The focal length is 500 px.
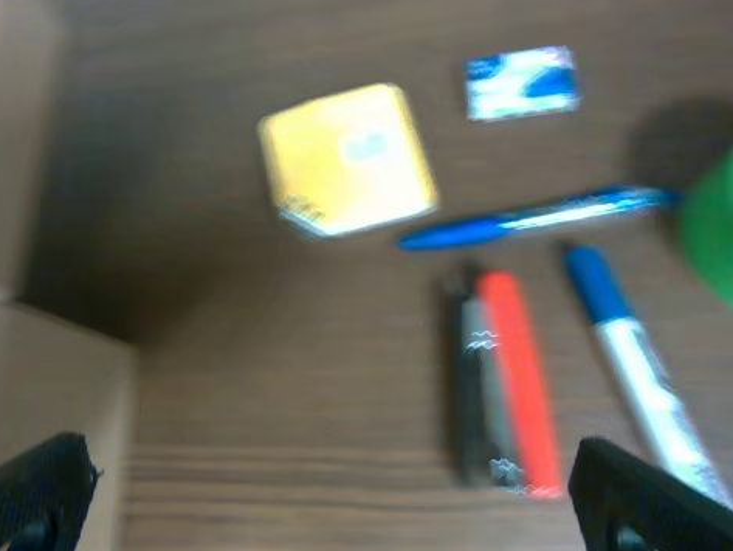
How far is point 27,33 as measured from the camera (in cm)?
22.7

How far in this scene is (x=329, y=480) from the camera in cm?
24.9

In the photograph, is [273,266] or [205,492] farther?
[273,266]

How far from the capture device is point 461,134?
29.8 cm

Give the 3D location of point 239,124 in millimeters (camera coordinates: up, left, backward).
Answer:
(96, 82, -316)

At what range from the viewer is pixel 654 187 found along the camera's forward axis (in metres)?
0.28

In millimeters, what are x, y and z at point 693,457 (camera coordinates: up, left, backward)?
(-79, -142, -228)

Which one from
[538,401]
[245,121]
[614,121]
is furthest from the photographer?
[245,121]

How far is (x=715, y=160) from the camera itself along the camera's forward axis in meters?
0.28

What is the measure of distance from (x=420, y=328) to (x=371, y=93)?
0.14 meters

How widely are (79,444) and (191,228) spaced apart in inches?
8.81

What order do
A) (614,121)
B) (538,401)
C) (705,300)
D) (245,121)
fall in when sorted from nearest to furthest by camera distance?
(538,401), (705,300), (614,121), (245,121)

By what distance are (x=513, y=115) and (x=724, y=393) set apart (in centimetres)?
17.7

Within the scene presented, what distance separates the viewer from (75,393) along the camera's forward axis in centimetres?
22.6

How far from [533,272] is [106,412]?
9.20 inches

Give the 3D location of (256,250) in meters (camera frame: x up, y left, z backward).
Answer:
(0.014, 0.064, -0.289)

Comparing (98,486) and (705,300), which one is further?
(705,300)

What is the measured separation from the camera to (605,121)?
29.1 centimetres

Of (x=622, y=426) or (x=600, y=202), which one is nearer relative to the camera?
(x=622, y=426)

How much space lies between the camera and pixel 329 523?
24.4 centimetres

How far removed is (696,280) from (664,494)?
0.742 feet

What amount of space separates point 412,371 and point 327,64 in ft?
0.66

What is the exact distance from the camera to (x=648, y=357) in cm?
24.0
